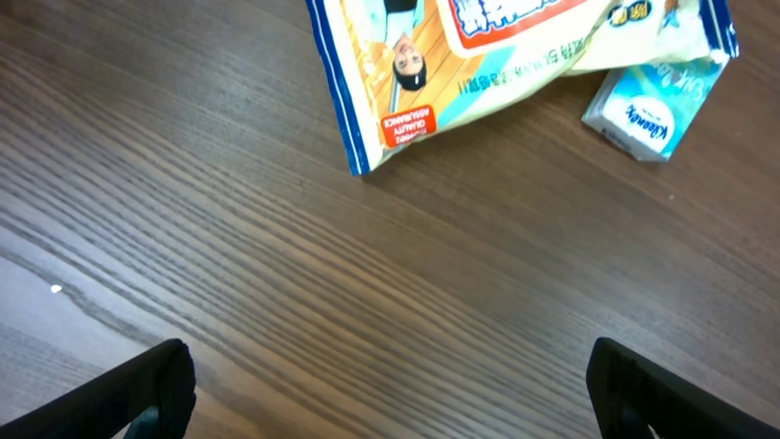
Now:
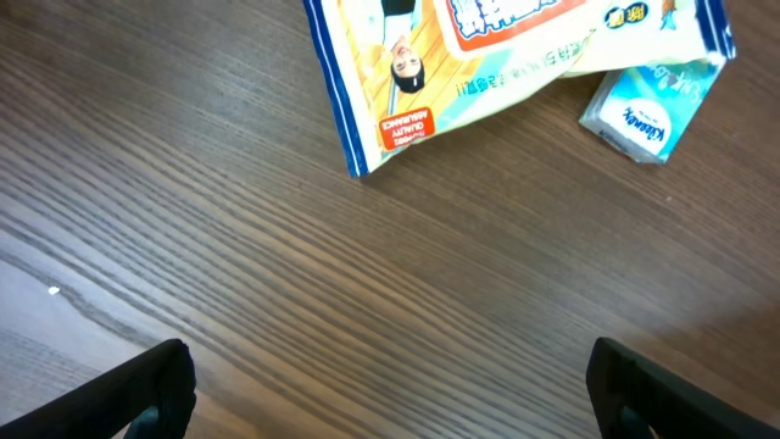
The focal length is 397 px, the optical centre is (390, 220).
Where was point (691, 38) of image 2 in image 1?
[694, 36]
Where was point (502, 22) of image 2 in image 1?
[504, 20]
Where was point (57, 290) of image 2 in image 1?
[60, 289]
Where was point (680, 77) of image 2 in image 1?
[684, 75]
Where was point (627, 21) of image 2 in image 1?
[630, 19]
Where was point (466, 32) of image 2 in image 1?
[468, 30]
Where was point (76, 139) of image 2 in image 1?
[78, 137]
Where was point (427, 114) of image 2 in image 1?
[428, 111]
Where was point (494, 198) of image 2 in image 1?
[496, 196]
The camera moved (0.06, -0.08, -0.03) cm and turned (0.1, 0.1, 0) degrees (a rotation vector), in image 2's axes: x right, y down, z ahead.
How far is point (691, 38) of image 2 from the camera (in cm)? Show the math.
Match in image 1: (694, 36)
Lens distortion: small
Without the rotation = (694, 36) rotated by (-0.1, -0.1, 0) degrees = (693, 37)
Shift in x = 693 - 691 = 2 px, too small to triangulate
Depth by eye: about 21.3 cm
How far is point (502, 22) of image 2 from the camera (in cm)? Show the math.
Match in image 1: (504, 20)
Lens distortion: small
Without the rotation = (504, 20) rotated by (-0.1, -0.1, 0) degrees = (503, 21)
Shift in x = 503 - 502 = 1 px, too small to triangulate
Depth by eye: about 21.1 cm
